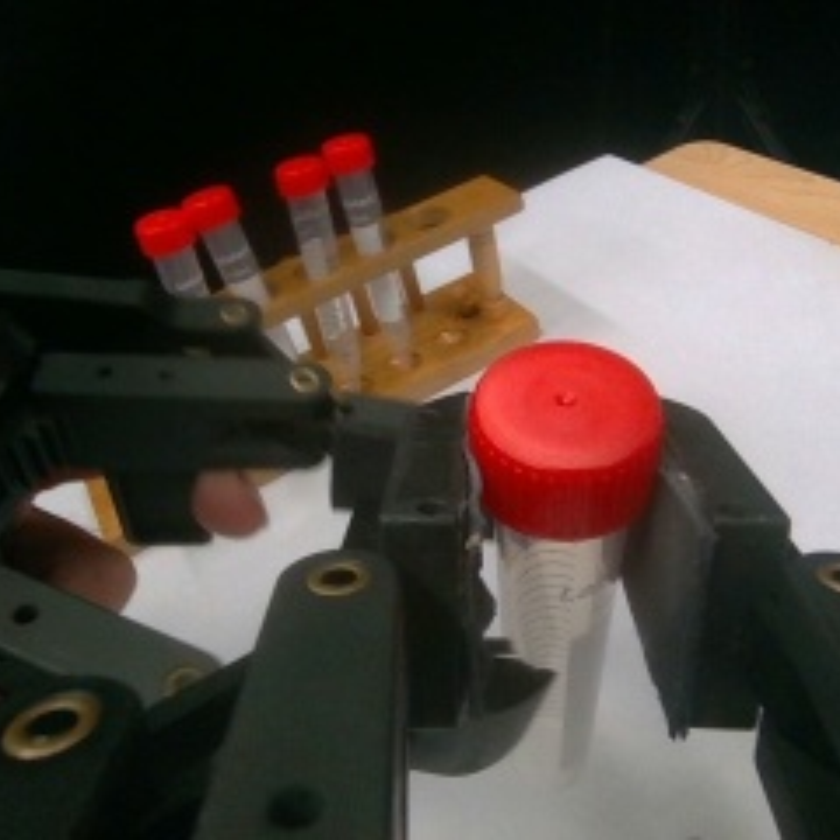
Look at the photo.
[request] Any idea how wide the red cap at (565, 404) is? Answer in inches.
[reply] About 0.7 in
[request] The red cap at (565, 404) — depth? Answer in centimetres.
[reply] About 7.1 cm
